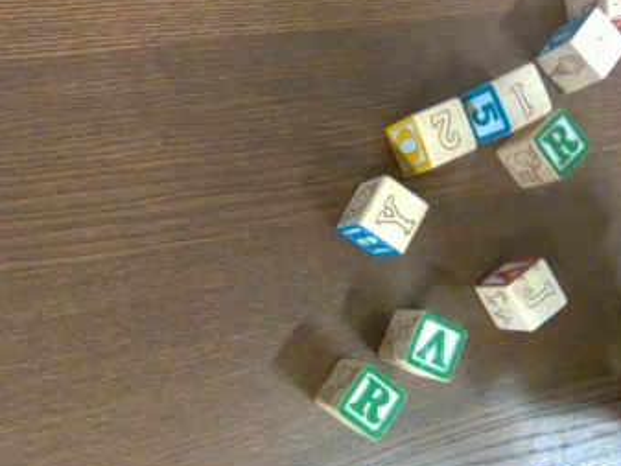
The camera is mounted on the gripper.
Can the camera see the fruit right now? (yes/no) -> no
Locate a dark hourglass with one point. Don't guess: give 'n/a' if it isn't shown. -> n/a
Is a red-marked cube in the frame? (yes/no) -> yes
